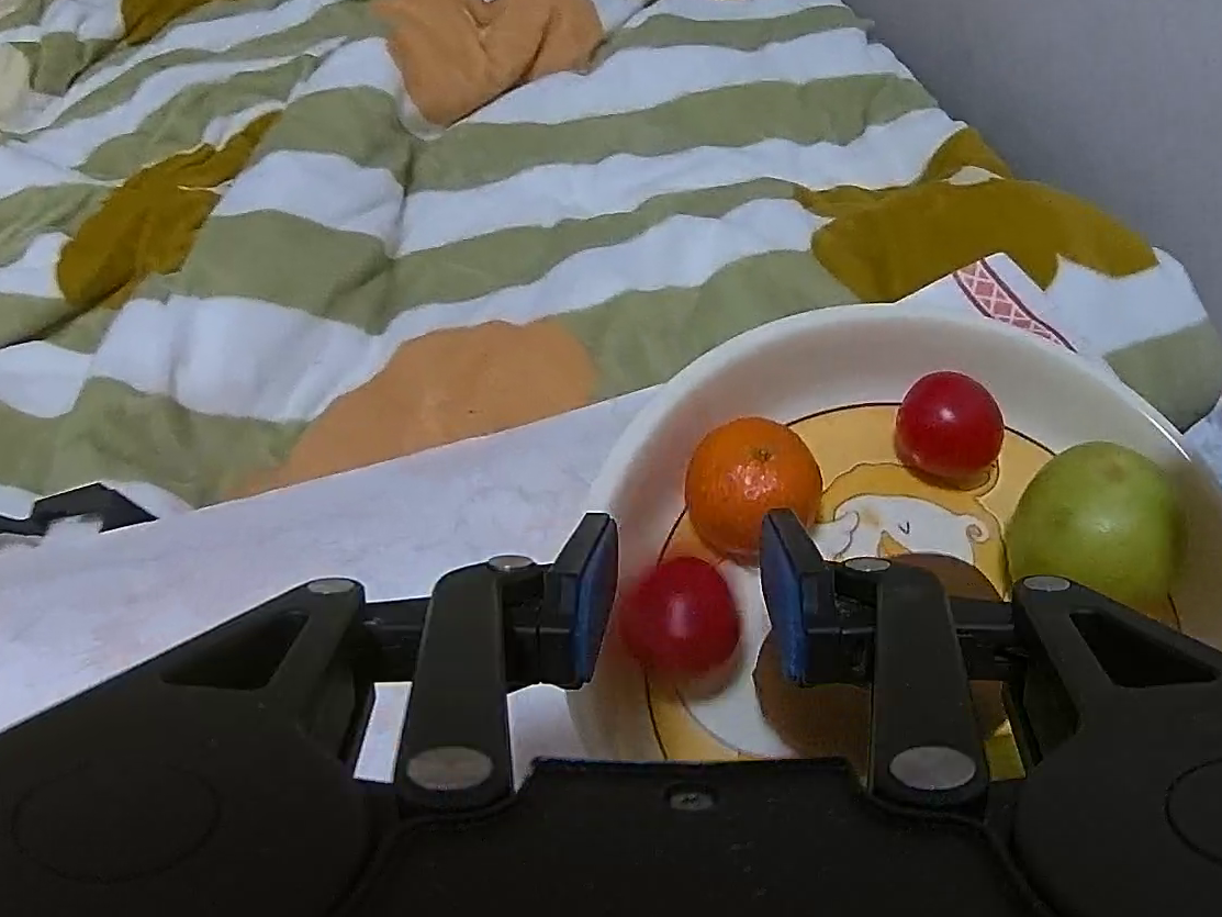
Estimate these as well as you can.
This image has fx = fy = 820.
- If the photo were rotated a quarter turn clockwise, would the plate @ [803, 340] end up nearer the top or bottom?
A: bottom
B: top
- A: bottom
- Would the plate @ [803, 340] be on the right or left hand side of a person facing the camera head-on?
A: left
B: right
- A: left
